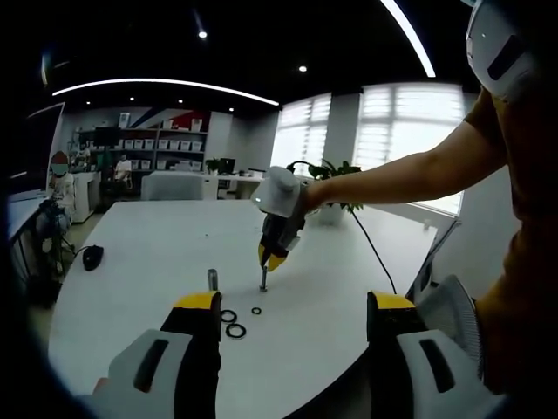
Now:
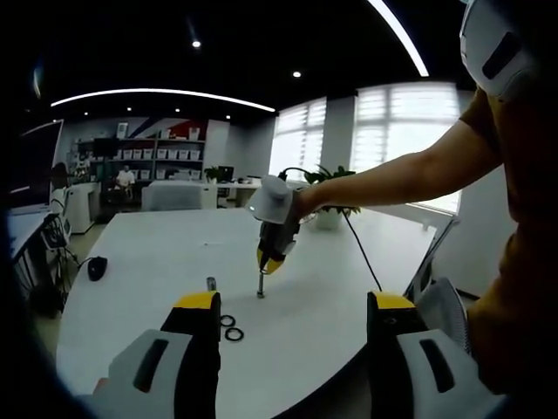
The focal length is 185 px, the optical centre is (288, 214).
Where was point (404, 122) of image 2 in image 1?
[409, 121]
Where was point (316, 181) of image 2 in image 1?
[321, 175]
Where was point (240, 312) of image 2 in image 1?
[241, 307]
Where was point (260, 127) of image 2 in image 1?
[263, 121]
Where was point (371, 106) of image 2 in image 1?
[376, 104]
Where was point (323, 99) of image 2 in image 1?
[328, 95]
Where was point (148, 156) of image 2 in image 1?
[149, 146]
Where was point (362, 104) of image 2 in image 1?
[367, 101]
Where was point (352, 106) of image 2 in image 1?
[357, 103]
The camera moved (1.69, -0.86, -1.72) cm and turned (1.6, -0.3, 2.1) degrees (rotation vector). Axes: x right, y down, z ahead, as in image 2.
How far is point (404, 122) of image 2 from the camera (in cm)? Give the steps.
Match in image 1: (409, 121)
Lens distortion: too large to triangulate
Depth by eye ~ 195.2 cm
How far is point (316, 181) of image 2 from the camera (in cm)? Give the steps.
Match in image 1: (321, 175)
Lens distortion: small
Corrected for the turn = (321, 175) rotated by (-1.6, 0.3, -2.1) degrees = (320, 179)
Disparity in x = 320 - 316 = 4 px, too small to triangulate
Depth by eye ~ 107.1 cm
